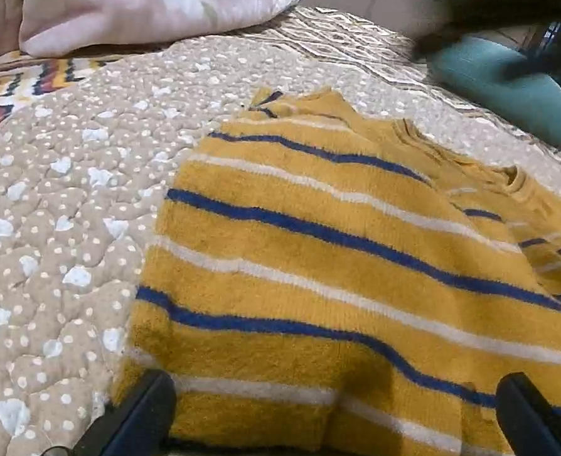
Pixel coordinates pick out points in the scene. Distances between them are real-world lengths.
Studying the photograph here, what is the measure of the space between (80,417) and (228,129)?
13.8 centimetres

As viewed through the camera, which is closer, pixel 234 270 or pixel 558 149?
pixel 234 270

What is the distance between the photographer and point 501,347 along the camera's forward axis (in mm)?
124

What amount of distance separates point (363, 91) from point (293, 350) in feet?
1.36

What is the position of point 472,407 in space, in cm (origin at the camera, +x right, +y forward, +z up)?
(6.7, 11.3, -6.3)

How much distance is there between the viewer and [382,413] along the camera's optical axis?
0.354ft

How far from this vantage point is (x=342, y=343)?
0.11 meters

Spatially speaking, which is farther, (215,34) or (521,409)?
(215,34)

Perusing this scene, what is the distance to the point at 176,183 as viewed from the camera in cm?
14.7

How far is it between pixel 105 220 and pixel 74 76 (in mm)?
223

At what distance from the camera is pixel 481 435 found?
0.351 feet

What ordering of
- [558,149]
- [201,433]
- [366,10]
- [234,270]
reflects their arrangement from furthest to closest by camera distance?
[366,10]
[558,149]
[234,270]
[201,433]

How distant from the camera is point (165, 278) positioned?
123 millimetres

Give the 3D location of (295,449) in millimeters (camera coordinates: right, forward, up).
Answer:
(3, 109, -70)

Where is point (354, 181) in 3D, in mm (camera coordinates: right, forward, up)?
(30, 155, 19)

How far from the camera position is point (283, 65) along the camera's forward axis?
17.77 inches

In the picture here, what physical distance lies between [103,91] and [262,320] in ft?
0.81

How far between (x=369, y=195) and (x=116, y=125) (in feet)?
0.57

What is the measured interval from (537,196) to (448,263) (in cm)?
25.4

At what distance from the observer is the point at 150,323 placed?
0.11m

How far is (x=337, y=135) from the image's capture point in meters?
0.17

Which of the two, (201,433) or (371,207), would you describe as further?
(371,207)

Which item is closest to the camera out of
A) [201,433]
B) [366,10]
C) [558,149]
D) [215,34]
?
[201,433]
